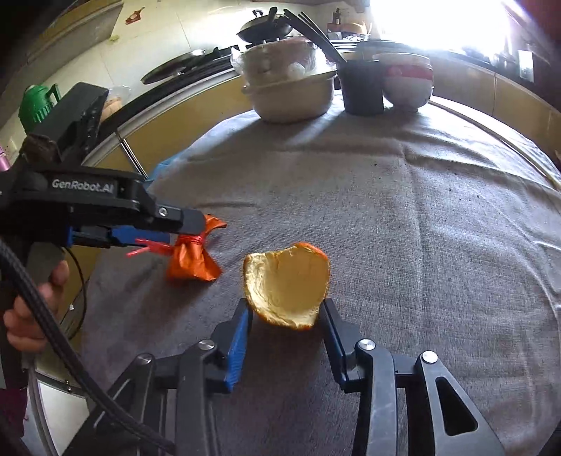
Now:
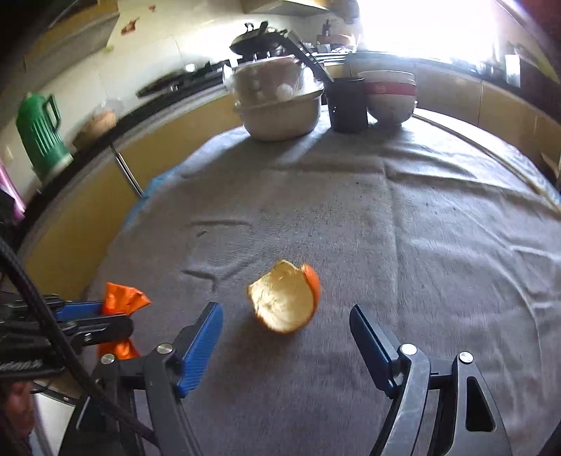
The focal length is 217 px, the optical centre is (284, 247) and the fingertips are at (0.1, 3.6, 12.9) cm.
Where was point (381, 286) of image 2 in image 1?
[405, 278]
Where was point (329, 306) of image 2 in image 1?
[346, 299]
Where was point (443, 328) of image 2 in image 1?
[470, 327]
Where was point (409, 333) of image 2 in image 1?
[434, 332]
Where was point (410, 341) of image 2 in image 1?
[436, 342]
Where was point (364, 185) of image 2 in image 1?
[383, 167]
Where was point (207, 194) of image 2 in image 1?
[214, 176]
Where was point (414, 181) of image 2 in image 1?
[435, 165]
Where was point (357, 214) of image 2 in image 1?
[376, 196]
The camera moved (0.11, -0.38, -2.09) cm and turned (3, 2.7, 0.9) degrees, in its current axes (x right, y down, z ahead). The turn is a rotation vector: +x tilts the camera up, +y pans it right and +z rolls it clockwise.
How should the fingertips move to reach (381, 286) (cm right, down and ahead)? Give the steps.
In image 1: (405, 278)
Lens distortion: too large to triangulate
Depth by eye ≈ 15.0 cm
Right of the camera ≈ 7.4 cm
Down from the camera ≈ 3.0 cm
From the fingertips = (right, down, depth) - fingertips = (7.4, 3.0, 15.0) - (0.1, 3.6, 12.9) = (7.3, -0.6, 2.1) cm
Between the fingers? no
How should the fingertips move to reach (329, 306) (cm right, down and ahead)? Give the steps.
In image 1: (346, 299)
Lens distortion: small
Corrected for the turn = (346, 299) rotated by (-3, -2.7, -0.9) degrees = (337, 310)
Shift in x = 337 - 329 = 8 px, too small to triangulate
Depth by eye ≈ 15.1 cm
Right of the camera ≈ 3.3 cm
Down from the camera ≈ 4.3 cm
From the fingertips = (right, down, depth) - fingertips = (3.3, 4.3, 15.1) - (0.1, 3.6, 12.9) = (3.2, 0.7, 2.2) cm
Between the fingers? no
